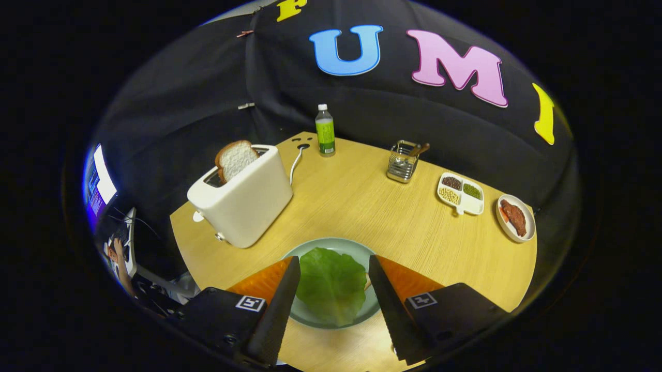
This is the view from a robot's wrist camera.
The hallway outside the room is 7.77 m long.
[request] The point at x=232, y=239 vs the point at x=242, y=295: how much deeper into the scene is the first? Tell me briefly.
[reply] Just about 20.9 cm.
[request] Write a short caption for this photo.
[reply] A gripper reaches over a leaf on a plate, with a toaster and small dishes of food on a wooden table.
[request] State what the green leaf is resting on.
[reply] The green leaf is resting on a round, pale green-blue plate.
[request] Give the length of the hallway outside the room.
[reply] The hallway outside the room is 7.77 m long.
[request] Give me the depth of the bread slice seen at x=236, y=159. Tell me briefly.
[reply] About 26.5 cm.
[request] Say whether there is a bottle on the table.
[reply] Yes, there is a bottle standing near the back of the table.
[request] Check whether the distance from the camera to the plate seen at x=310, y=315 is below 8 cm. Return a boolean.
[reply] False
